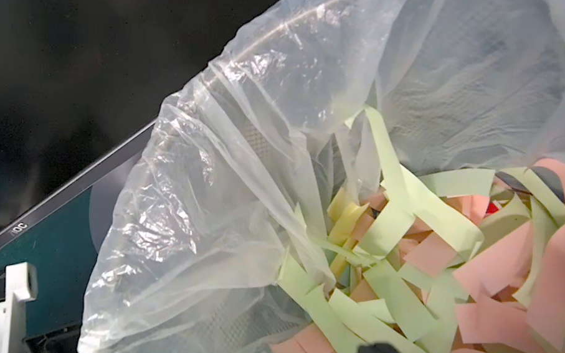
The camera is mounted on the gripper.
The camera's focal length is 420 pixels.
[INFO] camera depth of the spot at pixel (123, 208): 7.6 inches
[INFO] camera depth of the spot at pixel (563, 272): 11.0 inches
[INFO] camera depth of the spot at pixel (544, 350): 10.6 inches
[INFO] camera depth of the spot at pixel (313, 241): 10.9 inches
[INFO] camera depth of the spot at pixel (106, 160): 12.3 inches
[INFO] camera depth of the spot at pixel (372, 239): 13.0 inches
